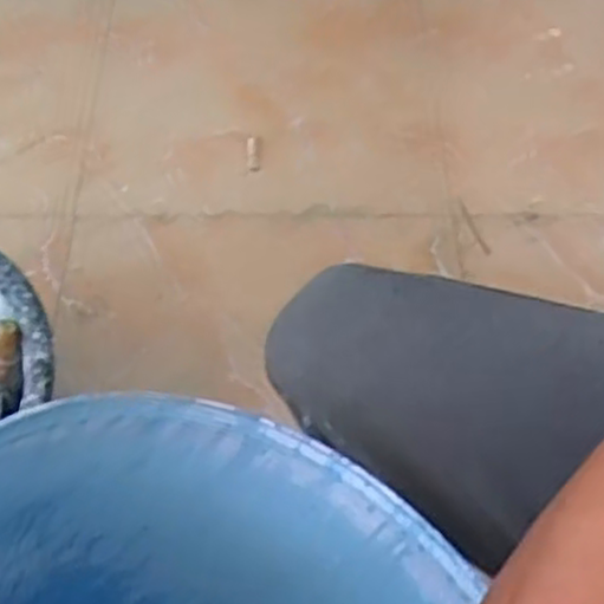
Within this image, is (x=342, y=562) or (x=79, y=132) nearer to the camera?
(x=342, y=562)

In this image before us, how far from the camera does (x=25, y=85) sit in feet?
3.345

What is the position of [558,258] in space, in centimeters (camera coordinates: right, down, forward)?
(25.8, -4.7, 91.5)

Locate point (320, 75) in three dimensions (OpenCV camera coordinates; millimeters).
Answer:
(23, -268, 1013)

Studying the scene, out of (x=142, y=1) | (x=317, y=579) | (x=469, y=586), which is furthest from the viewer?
(x=142, y=1)

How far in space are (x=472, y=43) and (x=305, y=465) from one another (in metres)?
0.767

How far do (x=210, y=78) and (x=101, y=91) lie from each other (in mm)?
135

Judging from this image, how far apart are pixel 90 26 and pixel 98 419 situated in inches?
31.56

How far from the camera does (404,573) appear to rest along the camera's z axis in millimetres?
471

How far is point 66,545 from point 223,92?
0.648 meters

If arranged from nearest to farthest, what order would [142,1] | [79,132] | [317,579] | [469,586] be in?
[469,586] < [317,579] < [79,132] < [142,1]

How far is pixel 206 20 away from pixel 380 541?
819mm

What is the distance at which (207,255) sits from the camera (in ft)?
2.980

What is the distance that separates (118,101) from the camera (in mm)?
1018

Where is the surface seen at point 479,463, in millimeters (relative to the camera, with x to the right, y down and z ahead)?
(94, 85, 496)

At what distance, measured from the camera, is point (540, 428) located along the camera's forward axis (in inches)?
19.12

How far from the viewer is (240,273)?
2.959ft

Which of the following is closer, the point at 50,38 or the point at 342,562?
the point at 342,562

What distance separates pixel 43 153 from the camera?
3.104 feet

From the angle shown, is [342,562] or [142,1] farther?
[142,1]

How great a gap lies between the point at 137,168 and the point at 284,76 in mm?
201

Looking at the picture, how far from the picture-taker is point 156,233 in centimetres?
91.2

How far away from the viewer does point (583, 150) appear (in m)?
1.065
